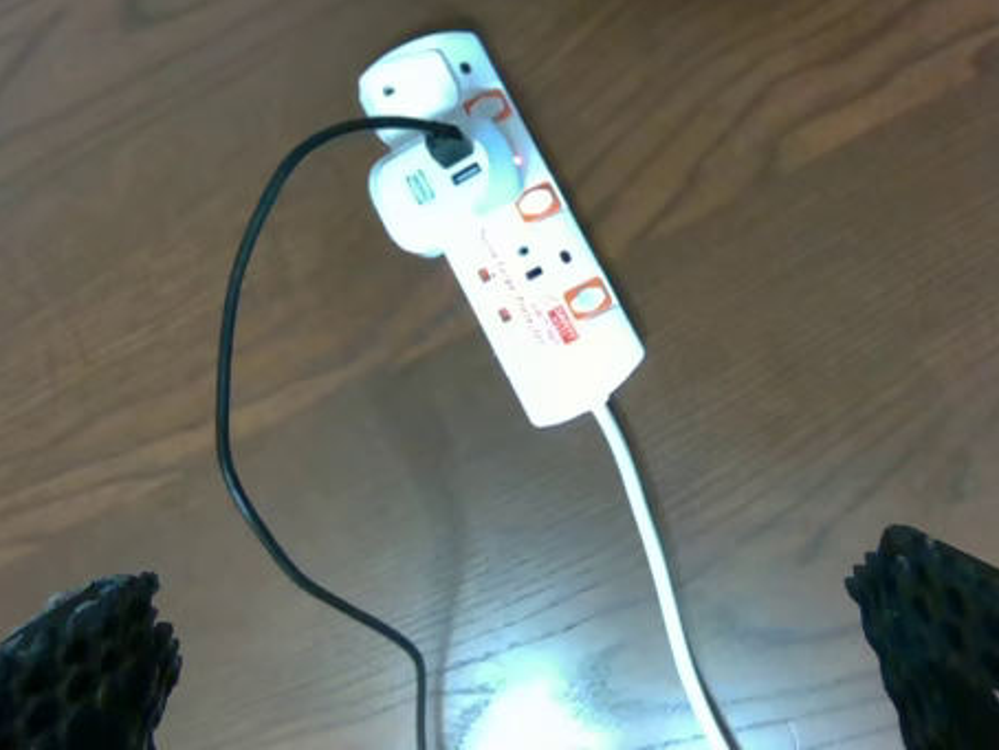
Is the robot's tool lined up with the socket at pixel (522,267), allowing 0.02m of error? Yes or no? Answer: No
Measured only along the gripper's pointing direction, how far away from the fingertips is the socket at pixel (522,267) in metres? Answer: Approximately 0.263m
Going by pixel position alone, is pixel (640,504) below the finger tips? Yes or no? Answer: No
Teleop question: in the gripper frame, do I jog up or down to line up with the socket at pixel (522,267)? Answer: Down
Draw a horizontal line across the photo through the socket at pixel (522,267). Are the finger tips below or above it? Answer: Below
